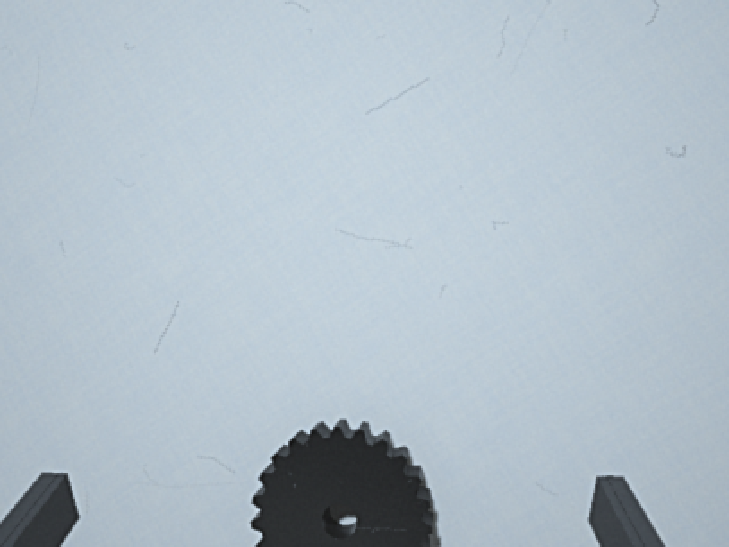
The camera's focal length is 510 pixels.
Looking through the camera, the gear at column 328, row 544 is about 146 mm away.
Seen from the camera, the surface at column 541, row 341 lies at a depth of 148 mm.
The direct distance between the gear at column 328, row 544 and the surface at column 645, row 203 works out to 132 mm.
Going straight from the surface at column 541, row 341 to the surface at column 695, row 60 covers 93 mm.
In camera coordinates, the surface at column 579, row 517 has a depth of 145 mm.
